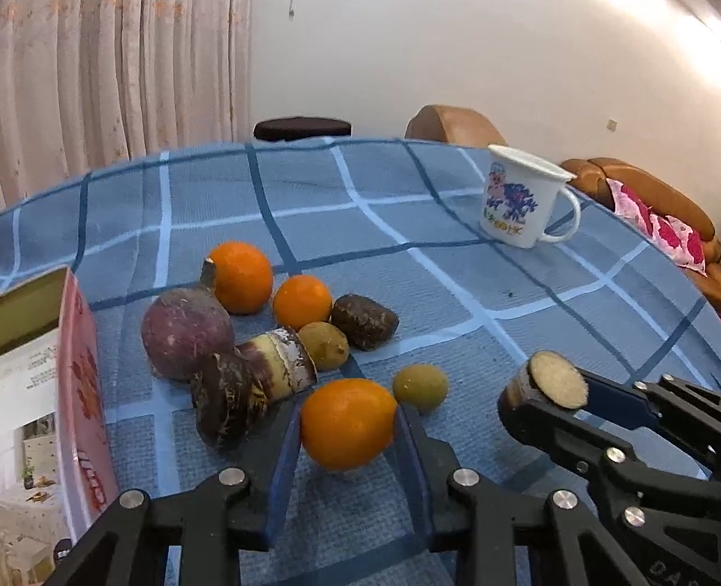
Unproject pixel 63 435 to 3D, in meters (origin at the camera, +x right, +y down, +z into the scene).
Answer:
(-0.111, 0.050, 0.081)

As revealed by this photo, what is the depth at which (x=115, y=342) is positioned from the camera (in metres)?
0.176

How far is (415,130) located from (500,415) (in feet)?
5.977

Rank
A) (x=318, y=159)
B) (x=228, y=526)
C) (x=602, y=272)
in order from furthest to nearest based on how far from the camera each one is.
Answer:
(x=318, y=159) → (x=602, y=272) → (x=228, y=526)

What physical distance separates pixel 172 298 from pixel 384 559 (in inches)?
5.94

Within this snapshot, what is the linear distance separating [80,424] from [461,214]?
1.338ft

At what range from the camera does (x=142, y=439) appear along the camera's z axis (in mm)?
129

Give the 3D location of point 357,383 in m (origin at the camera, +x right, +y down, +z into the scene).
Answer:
(-0.001, 0.033, 0.122)

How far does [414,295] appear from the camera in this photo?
244 millimetres

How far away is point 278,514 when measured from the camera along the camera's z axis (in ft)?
0.222

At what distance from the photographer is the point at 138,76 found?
100.3cm

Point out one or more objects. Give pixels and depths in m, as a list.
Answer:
- pink tin [82, 376]: 0.122 m

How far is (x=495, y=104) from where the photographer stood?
211.9 centimetres

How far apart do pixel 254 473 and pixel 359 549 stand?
6.7 cm

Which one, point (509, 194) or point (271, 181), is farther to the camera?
point (271, 181)

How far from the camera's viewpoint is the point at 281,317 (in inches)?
7.37

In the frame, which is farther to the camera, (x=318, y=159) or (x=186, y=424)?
(x=318, y=159)

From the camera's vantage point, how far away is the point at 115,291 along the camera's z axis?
0.217 metres
